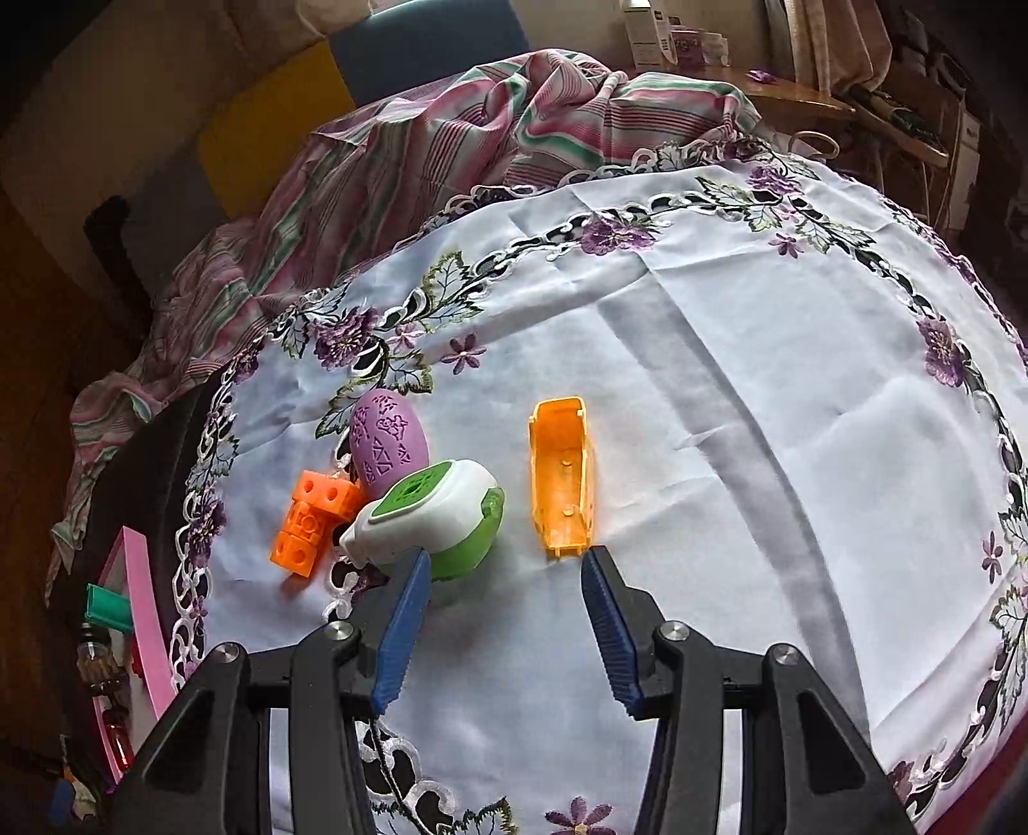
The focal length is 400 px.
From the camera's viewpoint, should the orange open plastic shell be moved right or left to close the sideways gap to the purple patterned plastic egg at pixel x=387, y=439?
Left.
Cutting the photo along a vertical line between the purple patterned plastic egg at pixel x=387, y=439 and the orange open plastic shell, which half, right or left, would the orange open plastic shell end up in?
Right.
